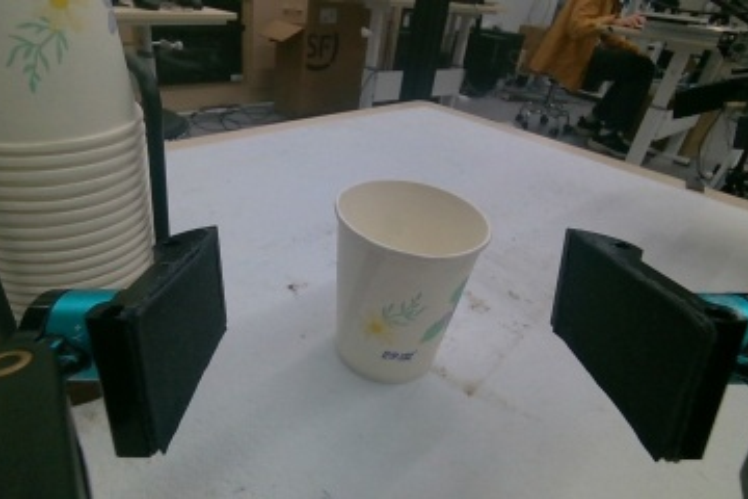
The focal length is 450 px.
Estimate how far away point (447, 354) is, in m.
0.245
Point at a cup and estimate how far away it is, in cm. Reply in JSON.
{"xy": [410, 279], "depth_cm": 18.2}
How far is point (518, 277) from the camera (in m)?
0.320
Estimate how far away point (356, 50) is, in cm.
265.7
